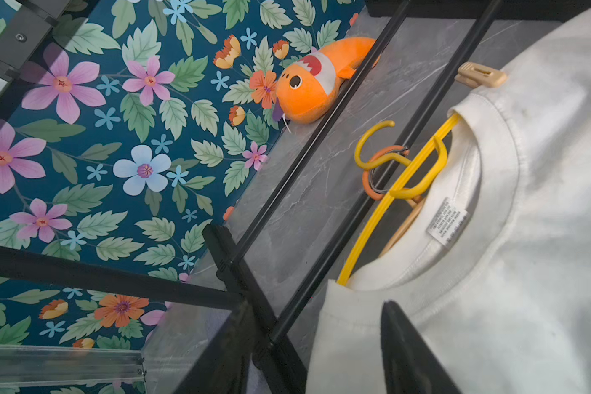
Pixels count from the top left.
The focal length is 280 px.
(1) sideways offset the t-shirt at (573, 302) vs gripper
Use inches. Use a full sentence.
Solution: Centering the tool tip on the t-shirt at (573, 302) calls for a sideways translation of 5 inches right.
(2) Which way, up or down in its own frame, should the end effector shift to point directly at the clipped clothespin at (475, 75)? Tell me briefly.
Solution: It's up.
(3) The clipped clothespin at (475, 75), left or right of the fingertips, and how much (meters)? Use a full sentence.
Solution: Relative to the jaws, the side-to-side position of the clipped clothespin at (475, 75) is 0.14 meters right.
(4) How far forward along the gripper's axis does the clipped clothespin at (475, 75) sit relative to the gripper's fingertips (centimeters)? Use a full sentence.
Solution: Only counting the approach direction, the clipped clothespin at (475, 75) is forward of the fingertip plane by 20 centimeters.
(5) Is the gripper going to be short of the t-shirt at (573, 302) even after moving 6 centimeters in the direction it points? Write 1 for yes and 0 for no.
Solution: 0
